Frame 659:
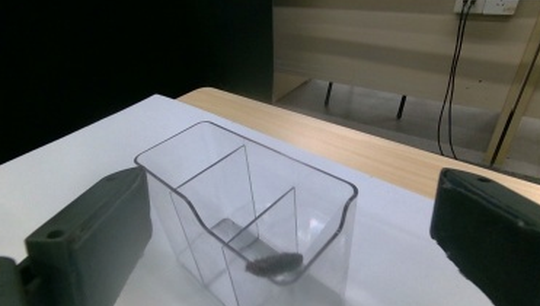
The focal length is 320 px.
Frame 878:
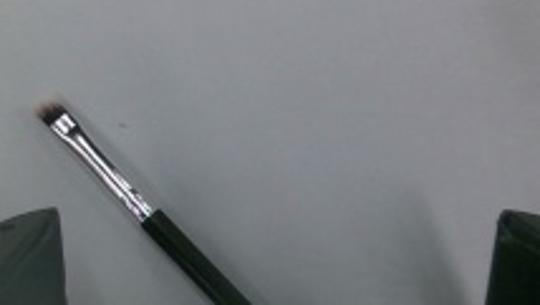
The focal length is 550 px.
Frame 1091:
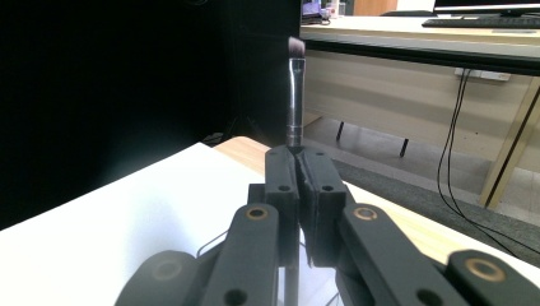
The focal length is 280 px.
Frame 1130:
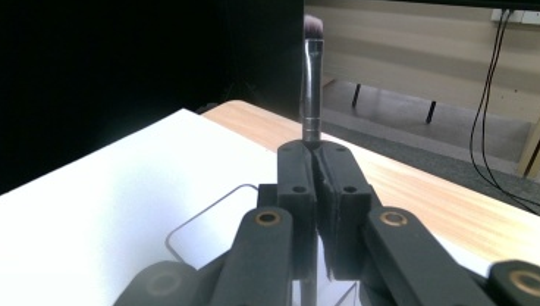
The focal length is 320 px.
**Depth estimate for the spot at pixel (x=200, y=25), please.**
About 99.1 cm.

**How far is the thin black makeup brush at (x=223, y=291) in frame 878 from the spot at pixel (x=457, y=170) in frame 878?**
That's roughly 6.0 cm.

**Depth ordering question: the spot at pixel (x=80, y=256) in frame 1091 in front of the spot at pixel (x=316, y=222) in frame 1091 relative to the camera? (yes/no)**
no

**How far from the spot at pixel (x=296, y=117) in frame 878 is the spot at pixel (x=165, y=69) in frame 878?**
I'd say 3.2 cm.

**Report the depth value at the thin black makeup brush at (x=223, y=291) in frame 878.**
I'd say 12.3 cm.

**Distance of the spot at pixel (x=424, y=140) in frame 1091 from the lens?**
Approximately 129.0 cm.

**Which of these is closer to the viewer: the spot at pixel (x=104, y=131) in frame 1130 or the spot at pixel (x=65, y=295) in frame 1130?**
the spot at pixel (x=65, y=295) in frame 1130

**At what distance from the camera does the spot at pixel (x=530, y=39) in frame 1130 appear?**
I'd estimate 97.3 cm.

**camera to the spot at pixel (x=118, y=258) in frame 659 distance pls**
Its depth is about 7.2 cm.

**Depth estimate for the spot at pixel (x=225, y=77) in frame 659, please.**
The depth is 110.1 cm.

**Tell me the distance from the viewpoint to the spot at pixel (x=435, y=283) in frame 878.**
Estimated at 12.5 cm.

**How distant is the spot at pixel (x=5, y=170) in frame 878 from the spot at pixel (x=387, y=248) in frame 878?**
Close to 9.1 cm.

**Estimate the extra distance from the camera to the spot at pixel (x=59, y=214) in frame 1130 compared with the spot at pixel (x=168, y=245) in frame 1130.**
by 5.1 cm

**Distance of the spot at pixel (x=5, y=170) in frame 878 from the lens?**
Roughly 12.5 cm from the viewpoint.

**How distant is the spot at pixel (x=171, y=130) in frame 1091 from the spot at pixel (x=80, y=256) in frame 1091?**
Estimated: 62.3 cm.

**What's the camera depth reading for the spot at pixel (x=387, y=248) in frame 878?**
That's 12.6 cm.

